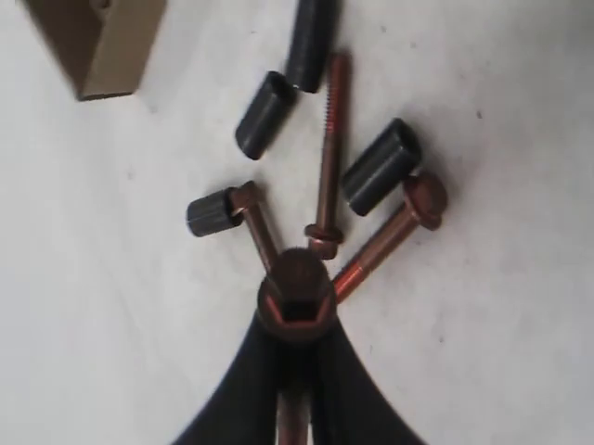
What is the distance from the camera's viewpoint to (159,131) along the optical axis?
0.276m

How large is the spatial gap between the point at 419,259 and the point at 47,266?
1.102ft

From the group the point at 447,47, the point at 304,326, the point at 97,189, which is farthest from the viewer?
the point at 97,189

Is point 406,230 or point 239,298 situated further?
point 239,298

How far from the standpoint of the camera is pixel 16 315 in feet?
1.541

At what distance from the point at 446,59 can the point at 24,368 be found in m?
0.515

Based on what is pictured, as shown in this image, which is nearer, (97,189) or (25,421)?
(97,189)

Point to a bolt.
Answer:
(295, 295)

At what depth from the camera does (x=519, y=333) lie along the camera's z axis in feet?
0.598

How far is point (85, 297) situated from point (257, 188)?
8.60 inches

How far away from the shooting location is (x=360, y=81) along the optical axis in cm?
19.5

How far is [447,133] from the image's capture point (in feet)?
0.590

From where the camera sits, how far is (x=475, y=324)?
0.192 m

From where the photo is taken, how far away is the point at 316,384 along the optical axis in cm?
10.2

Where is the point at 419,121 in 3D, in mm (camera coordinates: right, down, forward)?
(48, -32, 185)

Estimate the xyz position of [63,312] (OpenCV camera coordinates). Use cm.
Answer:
(-20.3, 9.5, 40.9)

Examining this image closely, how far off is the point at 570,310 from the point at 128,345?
0.999 feet

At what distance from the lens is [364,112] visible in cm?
19.8
